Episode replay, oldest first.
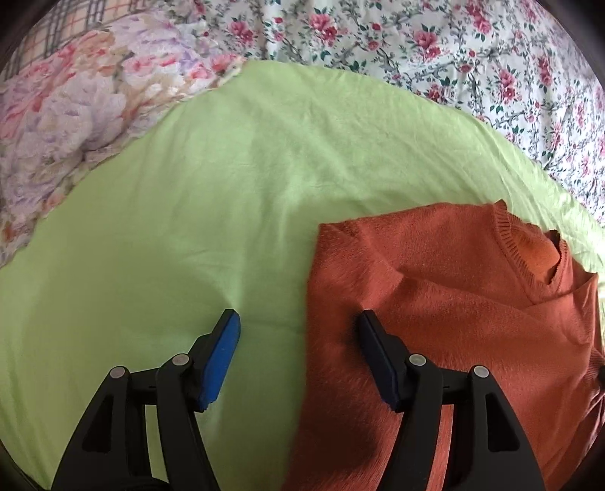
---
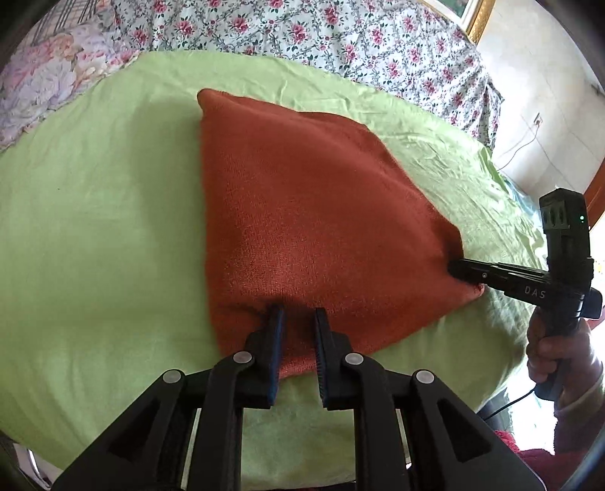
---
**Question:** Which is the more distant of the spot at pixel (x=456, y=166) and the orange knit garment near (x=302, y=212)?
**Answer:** the spot at pixel (x=456, y=166)

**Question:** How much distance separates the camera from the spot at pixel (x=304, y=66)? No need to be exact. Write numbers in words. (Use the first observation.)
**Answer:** two hundred sixty millimetres

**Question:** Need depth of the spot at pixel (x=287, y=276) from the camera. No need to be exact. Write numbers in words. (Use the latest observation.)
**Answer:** one hundred twenty-five millimetres

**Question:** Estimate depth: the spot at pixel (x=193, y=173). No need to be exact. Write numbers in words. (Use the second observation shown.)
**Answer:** one hundred eighty-six millimetres

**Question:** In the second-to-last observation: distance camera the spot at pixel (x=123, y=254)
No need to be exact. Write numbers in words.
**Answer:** one hundred thirty-four millimetres

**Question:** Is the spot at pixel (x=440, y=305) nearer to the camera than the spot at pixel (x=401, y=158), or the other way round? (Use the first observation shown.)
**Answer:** the spot at pixel (x=440, y=305)

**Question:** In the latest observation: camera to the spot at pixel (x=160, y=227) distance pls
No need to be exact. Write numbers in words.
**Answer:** one hundred forty-five millimetres

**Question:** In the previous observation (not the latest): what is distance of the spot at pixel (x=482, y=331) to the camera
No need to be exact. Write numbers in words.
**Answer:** one hundred five millimetres

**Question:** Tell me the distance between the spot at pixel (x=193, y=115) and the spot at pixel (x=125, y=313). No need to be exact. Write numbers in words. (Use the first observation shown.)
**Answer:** two hundred twenty-six millimetres

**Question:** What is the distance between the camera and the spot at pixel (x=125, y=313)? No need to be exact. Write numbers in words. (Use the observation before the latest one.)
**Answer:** one hundred twelve millimetres

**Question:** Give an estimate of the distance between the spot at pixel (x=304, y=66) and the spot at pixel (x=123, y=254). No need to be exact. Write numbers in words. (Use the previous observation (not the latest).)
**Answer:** three hundred thirty-three millimetres

